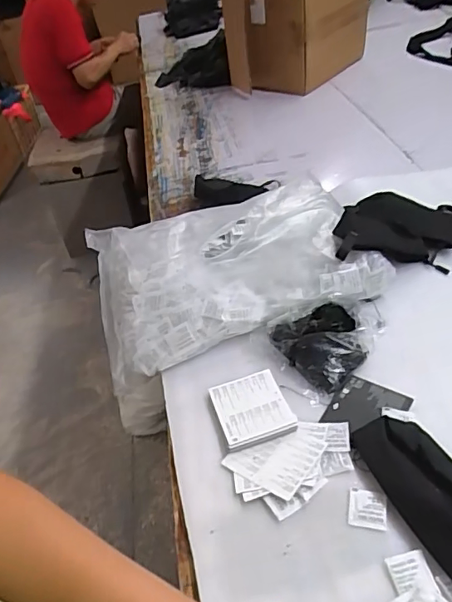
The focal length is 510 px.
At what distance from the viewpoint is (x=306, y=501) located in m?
0.573

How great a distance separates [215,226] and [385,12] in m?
2.151

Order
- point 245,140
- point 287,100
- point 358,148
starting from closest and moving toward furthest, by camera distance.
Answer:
point 358,148 < point 245,140 < point 287,100

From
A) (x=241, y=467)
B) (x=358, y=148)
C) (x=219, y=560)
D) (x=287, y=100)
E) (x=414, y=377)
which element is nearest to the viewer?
(x=219, y=560)

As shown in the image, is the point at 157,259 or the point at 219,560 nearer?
the point at 219,560

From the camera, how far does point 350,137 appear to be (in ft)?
4.118

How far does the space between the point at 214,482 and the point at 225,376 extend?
16.5cm

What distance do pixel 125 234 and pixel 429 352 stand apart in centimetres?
55.7

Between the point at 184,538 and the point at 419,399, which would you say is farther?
the point at 419,399

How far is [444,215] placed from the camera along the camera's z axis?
941 millimetres

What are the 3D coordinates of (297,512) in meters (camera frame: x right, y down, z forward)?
(0.078, 0.232, 0.566)

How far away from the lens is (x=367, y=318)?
757 mm

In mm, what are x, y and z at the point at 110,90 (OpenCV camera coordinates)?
(-480, -872, 2086)

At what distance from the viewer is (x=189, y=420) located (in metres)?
0.687

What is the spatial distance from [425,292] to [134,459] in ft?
3.399

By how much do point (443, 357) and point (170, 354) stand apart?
38.3cm

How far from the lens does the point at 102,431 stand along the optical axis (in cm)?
160.4

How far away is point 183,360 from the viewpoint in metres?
0.748

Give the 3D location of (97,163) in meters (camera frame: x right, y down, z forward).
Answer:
(-0.555, -0.595, 2.185)

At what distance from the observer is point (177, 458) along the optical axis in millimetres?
643

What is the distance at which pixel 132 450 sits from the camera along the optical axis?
5.066 ft

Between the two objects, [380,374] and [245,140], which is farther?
[245,140]

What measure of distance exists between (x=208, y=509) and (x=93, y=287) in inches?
66.05
